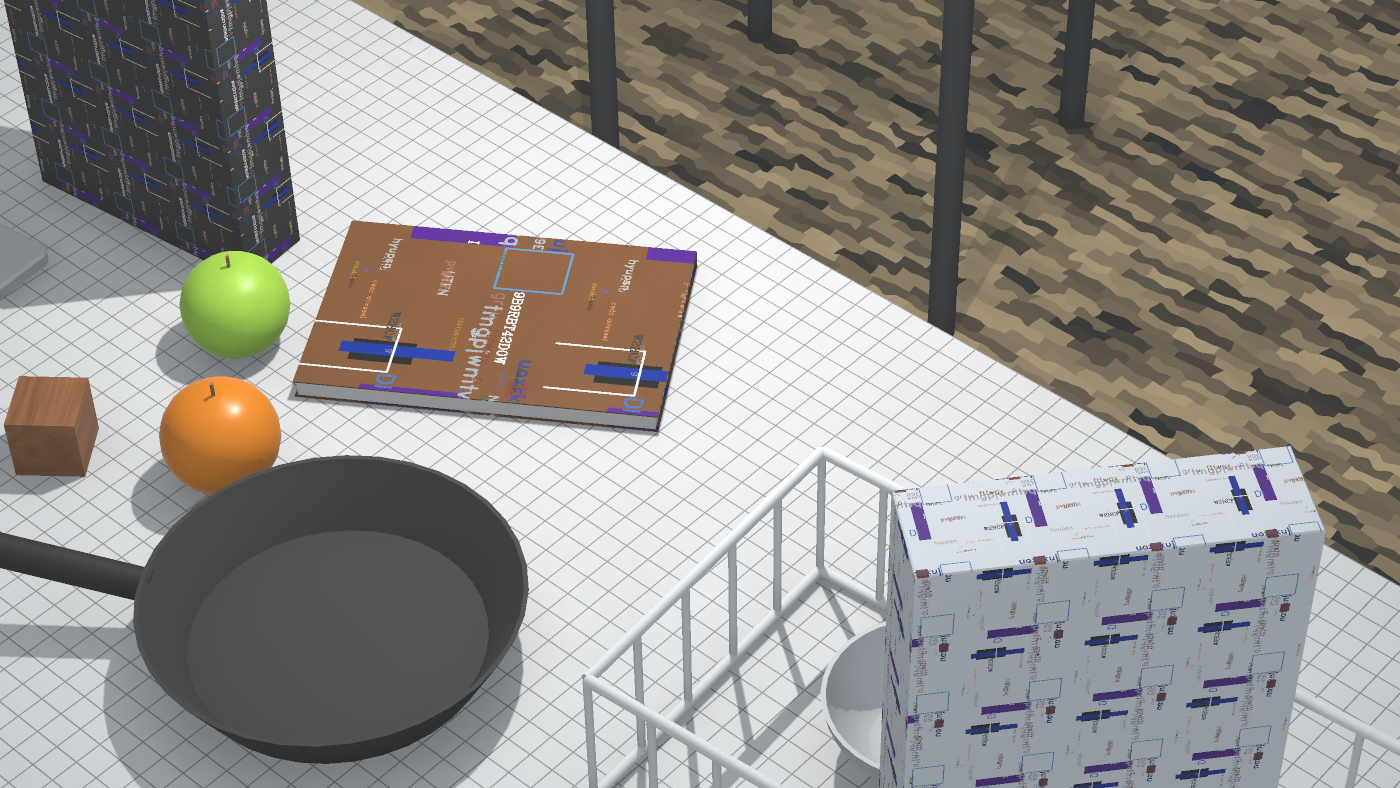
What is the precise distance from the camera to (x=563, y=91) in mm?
3339

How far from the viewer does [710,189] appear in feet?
10.531

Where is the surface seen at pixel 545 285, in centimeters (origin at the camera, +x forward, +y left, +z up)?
(205.5, 10.7, 7.5)

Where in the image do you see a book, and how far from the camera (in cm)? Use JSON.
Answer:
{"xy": [499, 326], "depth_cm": 202.5}

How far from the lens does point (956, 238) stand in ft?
9.645

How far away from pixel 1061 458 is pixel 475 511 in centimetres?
38.8

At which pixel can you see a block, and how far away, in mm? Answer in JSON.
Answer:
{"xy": [51, 426], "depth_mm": 1914}

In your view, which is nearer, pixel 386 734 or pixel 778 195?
pixel 386 734

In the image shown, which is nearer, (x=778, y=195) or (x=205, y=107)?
(x=205, y=107)

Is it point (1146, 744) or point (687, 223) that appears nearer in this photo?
point (1146, 744)

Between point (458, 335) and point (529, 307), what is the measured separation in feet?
0.180

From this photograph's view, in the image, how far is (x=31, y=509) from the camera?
192.4cm

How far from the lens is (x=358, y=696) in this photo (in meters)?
1.799

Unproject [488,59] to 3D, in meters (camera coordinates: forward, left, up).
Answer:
(3.384, 0.241, 0.381)

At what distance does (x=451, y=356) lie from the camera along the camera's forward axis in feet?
6.573

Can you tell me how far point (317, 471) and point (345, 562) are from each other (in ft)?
0.201

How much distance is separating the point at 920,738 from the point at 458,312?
0.618 meters

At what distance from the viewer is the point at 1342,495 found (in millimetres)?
2861

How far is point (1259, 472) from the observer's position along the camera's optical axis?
1500 mm
